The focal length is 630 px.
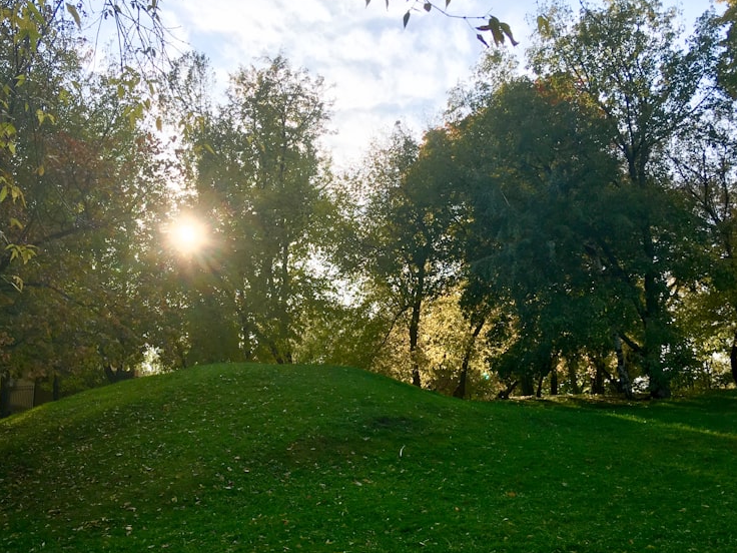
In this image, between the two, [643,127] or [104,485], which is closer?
[104,485]

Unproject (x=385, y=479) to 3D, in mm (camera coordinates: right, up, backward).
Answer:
(345, -4322, -13317)

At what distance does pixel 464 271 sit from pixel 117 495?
2000 cm

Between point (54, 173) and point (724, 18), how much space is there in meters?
28.2

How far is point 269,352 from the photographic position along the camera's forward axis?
3810 centimetres

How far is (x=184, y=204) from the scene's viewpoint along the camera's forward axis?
3058 centimetres

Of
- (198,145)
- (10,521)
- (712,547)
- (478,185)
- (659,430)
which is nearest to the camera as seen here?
(198,145)

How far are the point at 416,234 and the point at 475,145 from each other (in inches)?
238

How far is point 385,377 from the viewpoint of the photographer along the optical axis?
2531 cm

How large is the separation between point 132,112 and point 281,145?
31988mm

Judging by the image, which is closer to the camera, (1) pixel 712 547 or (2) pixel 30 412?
(1) pixel 712 547

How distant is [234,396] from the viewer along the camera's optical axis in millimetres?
19732

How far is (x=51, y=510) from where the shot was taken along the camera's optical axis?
12138mm

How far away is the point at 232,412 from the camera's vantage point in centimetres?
1806

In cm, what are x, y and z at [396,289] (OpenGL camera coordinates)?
(158, -76, -3734)

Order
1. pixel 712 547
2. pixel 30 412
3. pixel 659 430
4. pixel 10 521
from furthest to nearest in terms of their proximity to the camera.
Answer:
pixel 30 412 → pixel 659 430 → pixel 10 521 → pixel 712 547

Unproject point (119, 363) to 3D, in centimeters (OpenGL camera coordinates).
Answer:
(-609, -212, -1513)

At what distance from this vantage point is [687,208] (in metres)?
30.4

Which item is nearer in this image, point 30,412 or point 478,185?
point 30,412

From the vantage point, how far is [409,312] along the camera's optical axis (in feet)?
124

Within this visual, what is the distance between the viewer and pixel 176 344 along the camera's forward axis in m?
18.2

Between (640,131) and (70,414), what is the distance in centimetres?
2513

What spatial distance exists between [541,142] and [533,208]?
9.82 feet
